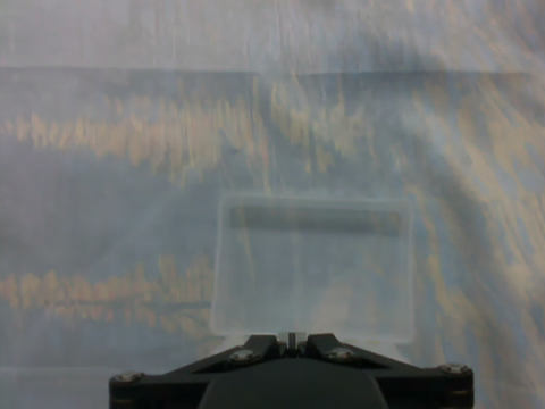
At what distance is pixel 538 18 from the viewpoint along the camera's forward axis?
0.34 m

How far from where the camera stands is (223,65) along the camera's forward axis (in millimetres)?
358

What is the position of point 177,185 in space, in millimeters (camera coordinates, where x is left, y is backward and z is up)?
(65, -357, 13)

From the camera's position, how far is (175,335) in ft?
1.16

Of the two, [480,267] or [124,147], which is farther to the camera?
[124,147]

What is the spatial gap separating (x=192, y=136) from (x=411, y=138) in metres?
0.15

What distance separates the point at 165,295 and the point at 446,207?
0.20m

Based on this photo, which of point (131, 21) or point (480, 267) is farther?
point (131, 21)

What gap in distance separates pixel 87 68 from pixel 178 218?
122mm

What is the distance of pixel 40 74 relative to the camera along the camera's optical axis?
36.7 cm

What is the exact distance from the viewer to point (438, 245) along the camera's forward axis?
1.121 feet

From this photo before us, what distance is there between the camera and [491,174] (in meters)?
0.34

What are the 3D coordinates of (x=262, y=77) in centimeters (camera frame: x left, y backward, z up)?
(0.7, -35.5, 8.8)

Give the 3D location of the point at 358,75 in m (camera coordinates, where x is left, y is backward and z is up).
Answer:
(-0.059, -0.350, 0.089)

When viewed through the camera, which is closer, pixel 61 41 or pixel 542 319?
pixel 542 319

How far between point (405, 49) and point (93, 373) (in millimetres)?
306

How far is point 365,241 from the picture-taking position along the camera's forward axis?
0.35 meters

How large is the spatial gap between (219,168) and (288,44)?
0.322ft

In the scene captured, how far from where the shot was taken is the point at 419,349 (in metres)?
0.34

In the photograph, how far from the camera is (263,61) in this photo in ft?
1.17

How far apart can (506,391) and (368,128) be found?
0.647 feet
